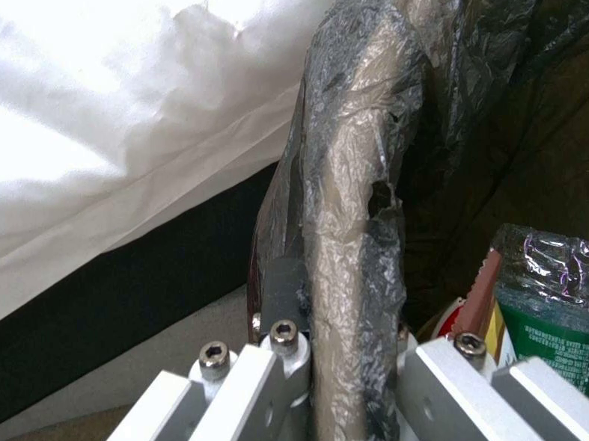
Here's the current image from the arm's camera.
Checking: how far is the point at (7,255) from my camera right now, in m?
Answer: Close to 0.232 metres.
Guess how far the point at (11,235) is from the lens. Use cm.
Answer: Approximately 22.8 centimetres.
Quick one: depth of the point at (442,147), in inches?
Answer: The point at (442,147) sits about 5.5 inches away.
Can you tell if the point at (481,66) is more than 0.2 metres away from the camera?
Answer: Nope.
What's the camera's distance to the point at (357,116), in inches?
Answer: Somewhere near 4.2 inches.
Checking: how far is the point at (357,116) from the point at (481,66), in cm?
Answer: 6.3 centimetres
